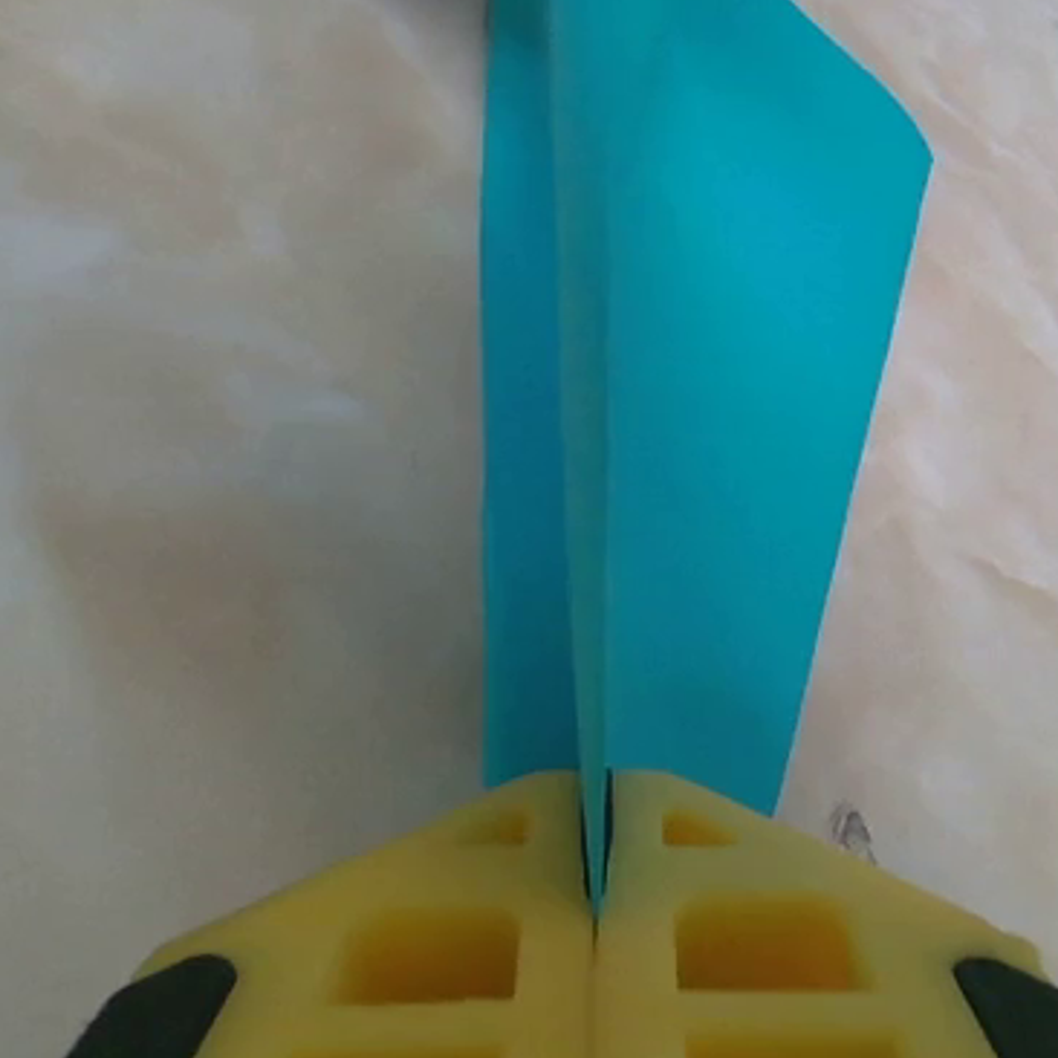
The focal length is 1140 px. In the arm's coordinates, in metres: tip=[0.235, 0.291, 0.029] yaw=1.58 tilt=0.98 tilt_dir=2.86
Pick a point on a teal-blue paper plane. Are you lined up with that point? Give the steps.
Teal-blue paper plane: at (680, 365)
Going straight down, the gripper lands at: (506, 861)
Offset right in the image ≈ 0.021 m
Offset up in the image ≈ 0.058 m
Image right, in the arm's axes = (cos(yaw), sin(yaw)) = (cos(1.58), sin(1.58)) = (-0.009, 1.000)
Image up, in the arm's axes = (-sin(yaw), cos(yaw)) = (-1.000, -0.009)
Move = offset right × image right + offset up × image up = 0.021 × (-0.009, 1.000) + 0.058 × (-1.000, -0.009) = (-0.058, 0.020) m
Target = tip + move = (0.235, 0.291) + (-0.058, 0.020) = (0.177, 0.311) m
Distance to move = √((-0.058)² + 0.020²) = 0.061 m
Lined up (within 0.02 m)? 0.061 ≥ 0.02, so no
